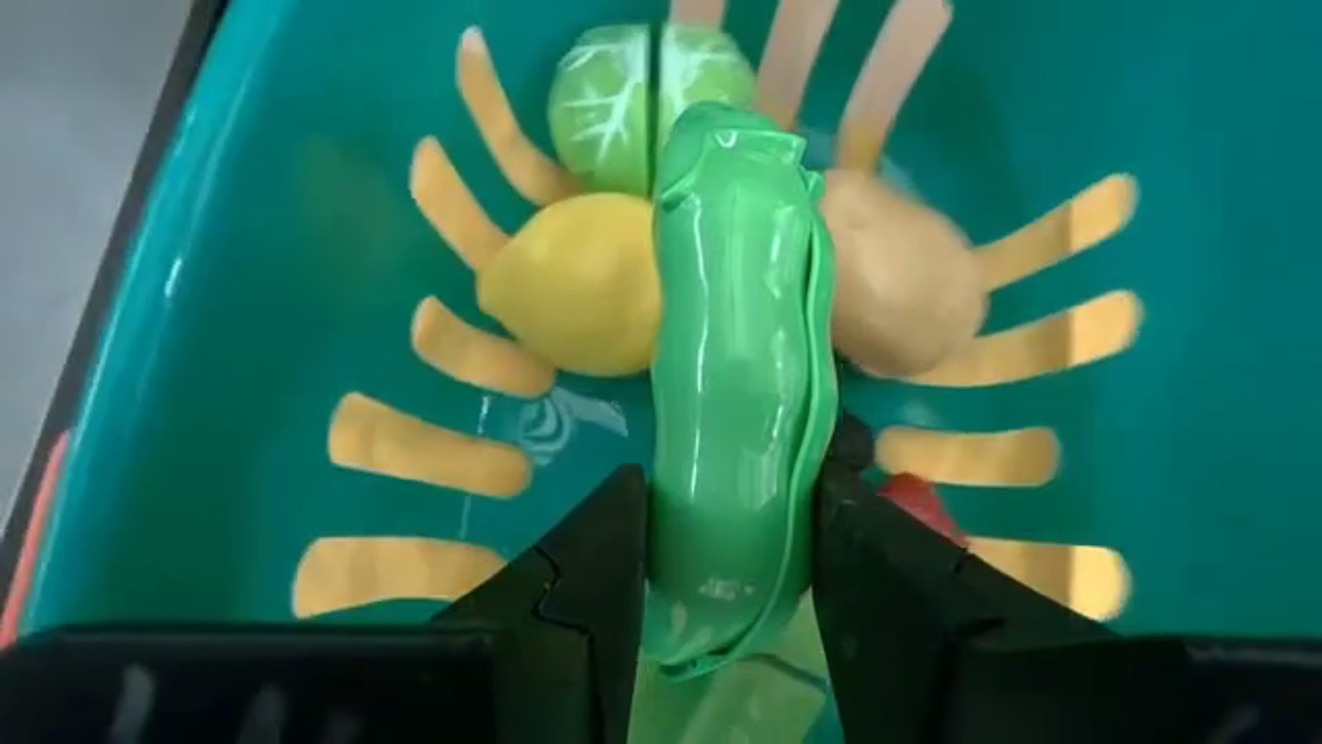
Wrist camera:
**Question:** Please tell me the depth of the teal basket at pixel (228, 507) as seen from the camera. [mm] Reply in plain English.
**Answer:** Measured from the camera, the teal basket at pixel (228, 507) is 91mm away.

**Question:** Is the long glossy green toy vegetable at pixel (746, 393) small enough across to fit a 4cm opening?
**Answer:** yes

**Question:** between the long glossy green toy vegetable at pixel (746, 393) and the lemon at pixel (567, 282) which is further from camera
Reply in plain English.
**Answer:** Between the lemon at pixel (567, 282) and the long glossy green toy vegetable at pixel (746, 393), the one that lies farther from the camera is the lemon.

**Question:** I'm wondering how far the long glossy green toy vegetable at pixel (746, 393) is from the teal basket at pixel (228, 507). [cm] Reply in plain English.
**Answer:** The long glossy green toy vegetable at pixel (746, 393) lies at a distance from the teal basket at pixel (228, 507) of about 7.3cm.

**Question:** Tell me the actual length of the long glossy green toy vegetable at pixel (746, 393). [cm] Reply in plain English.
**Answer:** Lengthwise, the long glossy green toy vegetable at pixel (746, 393) comes in at around 8.0cm.

